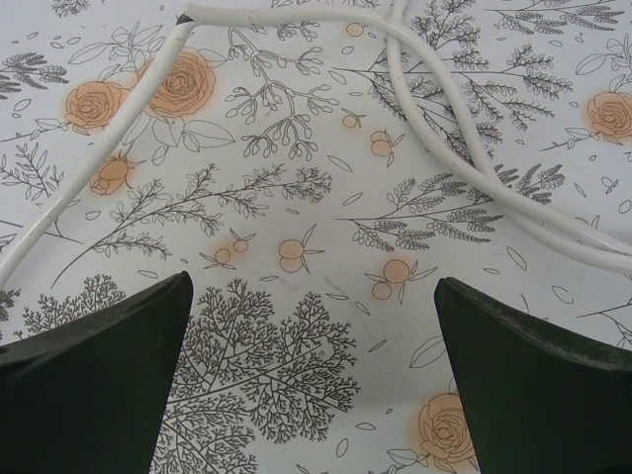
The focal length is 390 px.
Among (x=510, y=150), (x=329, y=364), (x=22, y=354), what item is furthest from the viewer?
(x=510, y=150)

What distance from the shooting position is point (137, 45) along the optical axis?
0.654 ft

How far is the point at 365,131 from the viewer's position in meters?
0.190

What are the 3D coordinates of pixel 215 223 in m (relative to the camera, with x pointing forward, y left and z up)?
(0.177, 0.046, 0.006)

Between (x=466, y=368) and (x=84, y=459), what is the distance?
0.103 meters

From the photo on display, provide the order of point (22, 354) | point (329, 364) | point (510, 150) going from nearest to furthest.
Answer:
point (22, 354) < point (329, 364) < point (510, 150)

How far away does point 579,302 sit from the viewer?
0.563 ft

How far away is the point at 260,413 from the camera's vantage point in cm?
15.8

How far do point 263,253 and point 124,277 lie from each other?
0.203 ft

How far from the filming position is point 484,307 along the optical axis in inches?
4.27

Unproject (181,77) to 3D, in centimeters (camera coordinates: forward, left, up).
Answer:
(19.5, 6.8, 8.0)

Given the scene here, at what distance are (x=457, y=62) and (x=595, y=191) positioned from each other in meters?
0.093

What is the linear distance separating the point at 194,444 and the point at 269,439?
30 millimetres

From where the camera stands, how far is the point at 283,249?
0.573 feet

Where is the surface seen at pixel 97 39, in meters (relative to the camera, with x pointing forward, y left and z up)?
(0.200, 0.114, 0.103)

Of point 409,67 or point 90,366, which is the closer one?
point 90,366

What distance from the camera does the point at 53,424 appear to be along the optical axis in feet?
0.241

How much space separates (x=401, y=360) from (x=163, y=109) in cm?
16.2

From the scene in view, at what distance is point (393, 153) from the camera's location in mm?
187

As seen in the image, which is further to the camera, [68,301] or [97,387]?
[68,301]

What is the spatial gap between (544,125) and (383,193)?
3.60 inches

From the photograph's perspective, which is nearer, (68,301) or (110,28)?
(68,301)

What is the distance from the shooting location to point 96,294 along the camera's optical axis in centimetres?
16.8
